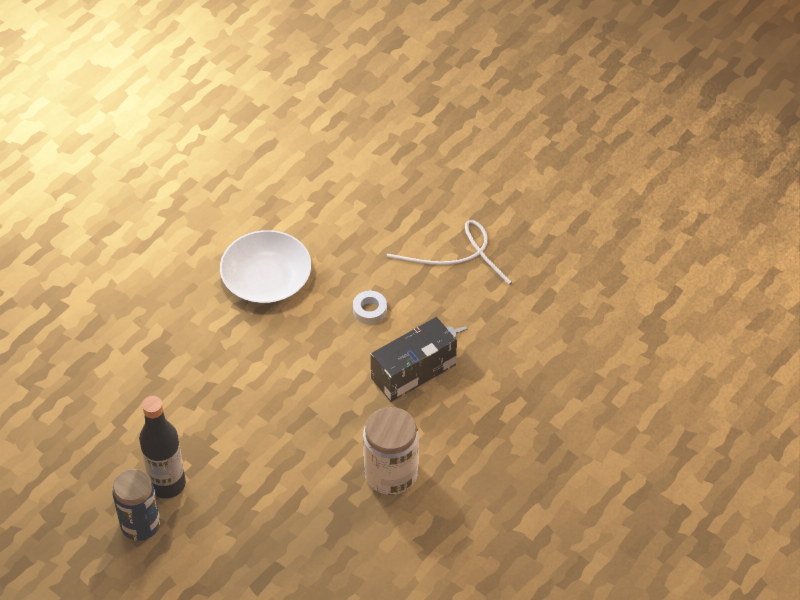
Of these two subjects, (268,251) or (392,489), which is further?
(268,251)

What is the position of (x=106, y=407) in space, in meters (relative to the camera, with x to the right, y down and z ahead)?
(-0.490, 0.179, 3.130)

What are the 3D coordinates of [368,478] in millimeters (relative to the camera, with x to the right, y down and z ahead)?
(-51, 287, 3020)

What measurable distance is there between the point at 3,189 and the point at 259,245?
49.4 cm

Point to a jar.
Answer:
(390, 451)

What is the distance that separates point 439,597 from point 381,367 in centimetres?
40.2

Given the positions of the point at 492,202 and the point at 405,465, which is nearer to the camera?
the point at 405,465

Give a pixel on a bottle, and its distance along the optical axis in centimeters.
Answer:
(161,451), 291.4 centimeters

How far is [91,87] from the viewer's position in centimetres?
356.4

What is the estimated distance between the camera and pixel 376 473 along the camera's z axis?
2982 mm

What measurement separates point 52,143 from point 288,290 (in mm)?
570

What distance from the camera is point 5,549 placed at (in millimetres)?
2970

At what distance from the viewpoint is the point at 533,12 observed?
368.3cm

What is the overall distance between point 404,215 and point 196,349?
46.2cm

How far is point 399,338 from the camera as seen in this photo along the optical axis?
3.122 meters

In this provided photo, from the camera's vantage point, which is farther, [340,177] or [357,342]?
[340,177]

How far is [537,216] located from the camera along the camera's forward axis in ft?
11.071

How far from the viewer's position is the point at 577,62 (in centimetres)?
360.2

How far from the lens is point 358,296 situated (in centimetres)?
324.4
